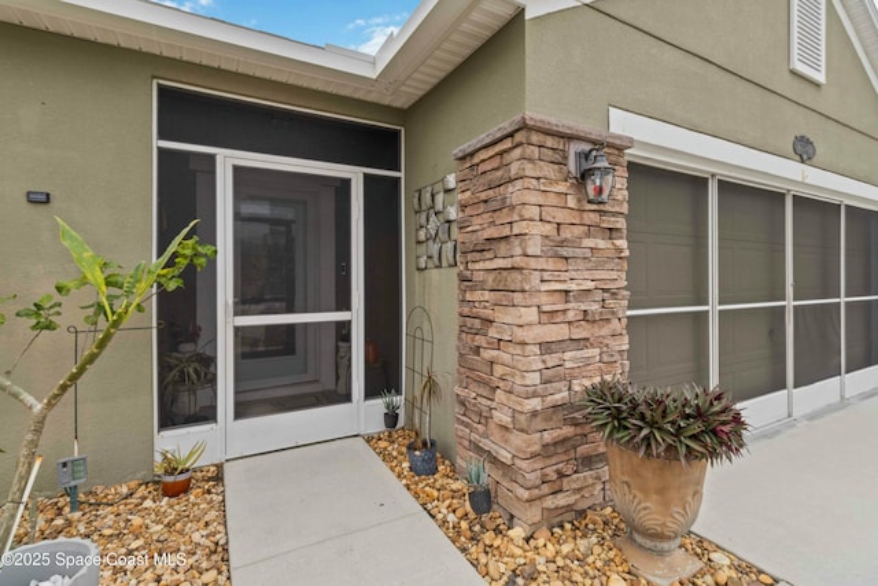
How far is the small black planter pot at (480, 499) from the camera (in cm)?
259.4
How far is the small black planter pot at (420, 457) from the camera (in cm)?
318.4
